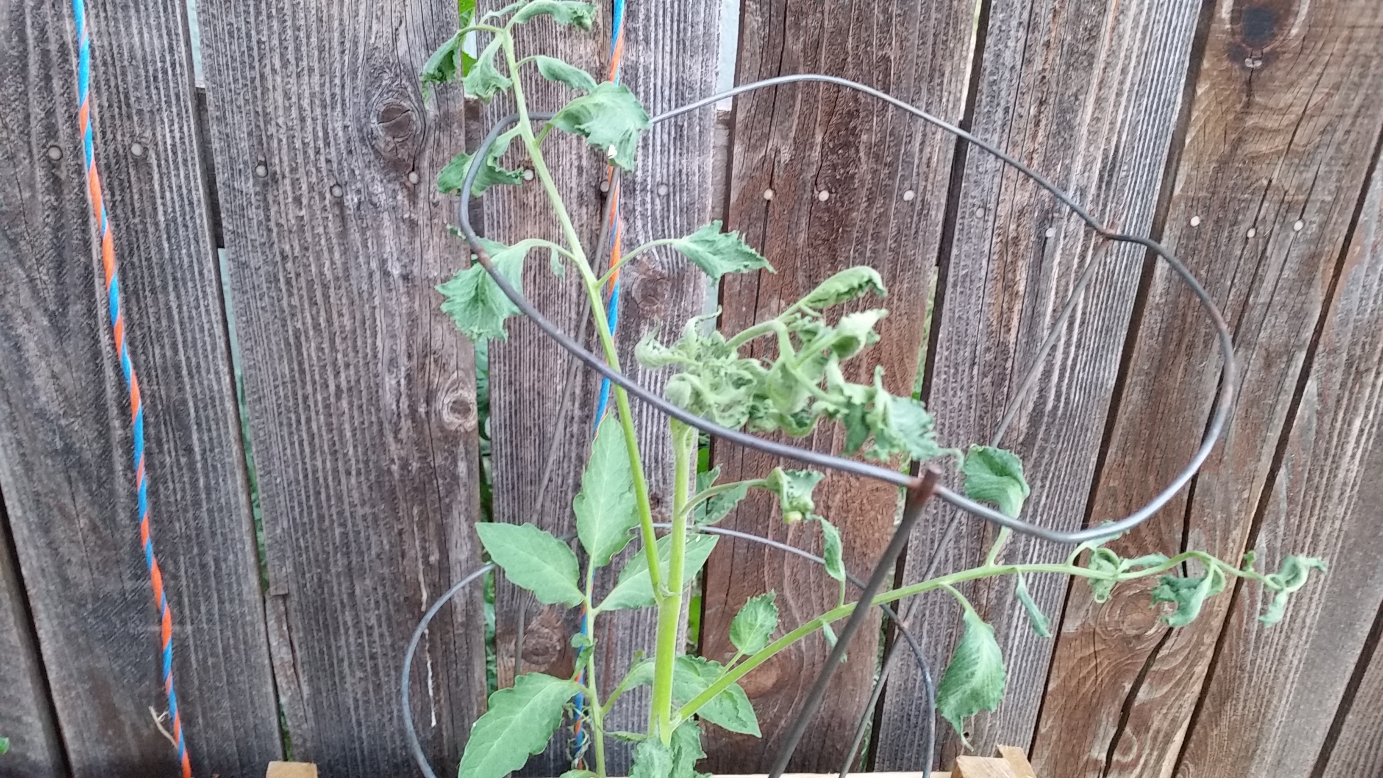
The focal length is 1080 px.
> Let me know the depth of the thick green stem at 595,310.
488 mm
